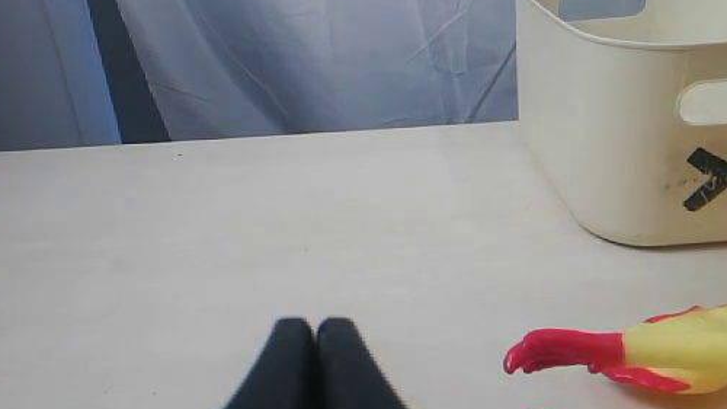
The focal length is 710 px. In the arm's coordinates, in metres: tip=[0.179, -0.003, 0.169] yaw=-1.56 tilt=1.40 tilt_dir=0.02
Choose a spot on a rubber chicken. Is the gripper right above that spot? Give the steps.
Rubber chicken: pixel (694, 351)
Where the gripper would land: below the picture
Offset right in the picture: about 0.176 m
Offset up in the picture: about 0.178 m
Picture right, in the arm's axes = (cos(yaw), sin(yaw)) = (cos(-1.56), sin(-1.56)) = (0.011, -1.000)
Picture up, in the arm's axes = (-sin(yaw), cos(yaw)) = (1.000, 0.011)
Move = offset right * picture right + offset up * picture up = 0.176 * (0.011, -1.000) + 0.178 * (1.000, 0.011) = (0.180, -0.174) m
Target = tip + move = (0.179, -0.003) + (0.180, -0.174) = (0.359, -0.177) m
Length of the move = sqrt(0.180^2 + (-0.174)^2) = 0.250 m
Lined up (within 0.02 m)? 0.250 >= 0.02, so no
